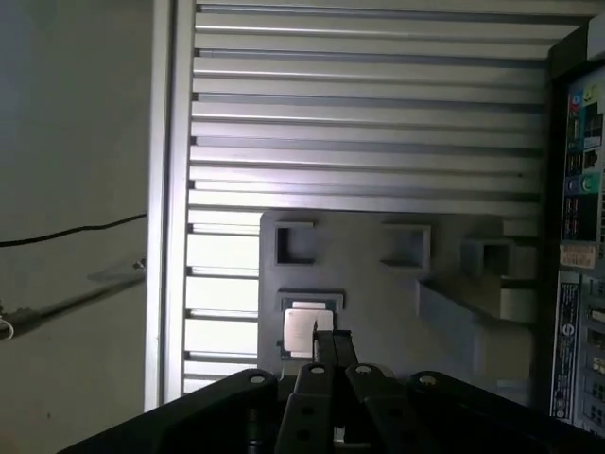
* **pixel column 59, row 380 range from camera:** 48.0 in
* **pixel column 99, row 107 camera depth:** 46.8 in
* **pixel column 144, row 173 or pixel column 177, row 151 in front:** Pixel column 177, row 151
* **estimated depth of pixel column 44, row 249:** 47.1 in
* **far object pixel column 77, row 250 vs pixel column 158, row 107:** Pixel column 77, row 250
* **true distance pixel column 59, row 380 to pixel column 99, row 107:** 35.6 in
